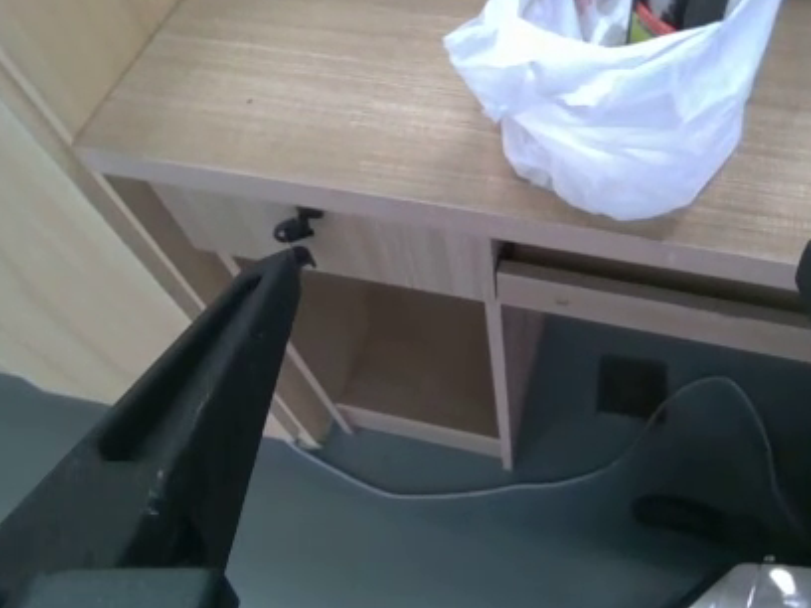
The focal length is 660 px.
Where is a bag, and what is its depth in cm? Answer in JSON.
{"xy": [633, 56], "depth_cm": 32.5}
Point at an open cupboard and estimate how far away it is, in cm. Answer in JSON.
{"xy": [406, 364], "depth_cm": 99.9}
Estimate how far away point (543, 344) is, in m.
1.134
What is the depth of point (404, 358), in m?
1.003
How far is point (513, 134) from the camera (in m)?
0.408
